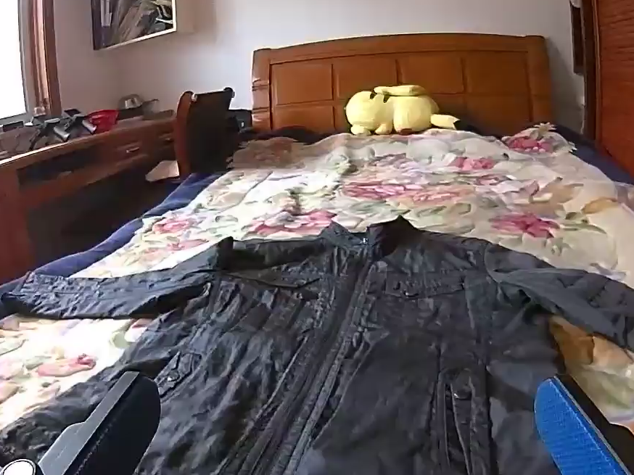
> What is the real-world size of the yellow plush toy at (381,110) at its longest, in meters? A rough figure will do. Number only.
0.38
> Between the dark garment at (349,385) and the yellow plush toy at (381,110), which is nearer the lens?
dark garment
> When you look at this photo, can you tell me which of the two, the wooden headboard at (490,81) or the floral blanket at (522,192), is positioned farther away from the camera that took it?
wooden headboard
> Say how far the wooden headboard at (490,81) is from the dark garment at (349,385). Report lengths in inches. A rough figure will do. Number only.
70
